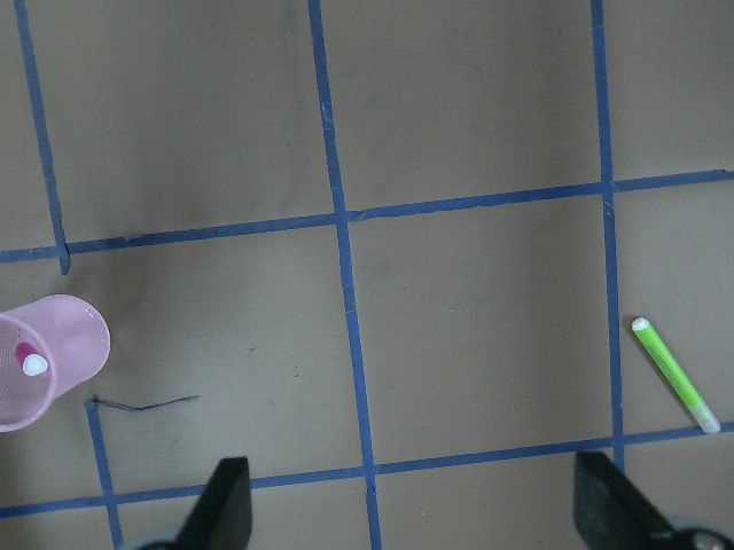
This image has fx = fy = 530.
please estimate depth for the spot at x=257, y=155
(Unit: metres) 0.461 m, roughly.
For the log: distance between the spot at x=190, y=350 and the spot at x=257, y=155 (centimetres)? About 18.5 cm.
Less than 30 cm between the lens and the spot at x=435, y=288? no
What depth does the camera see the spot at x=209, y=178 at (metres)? Maybe 0.463 m.
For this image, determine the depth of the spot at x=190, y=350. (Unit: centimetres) Close to 48.3 cm.
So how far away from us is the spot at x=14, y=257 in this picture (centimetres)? Roughly 46.8 cm from the viewpoint.
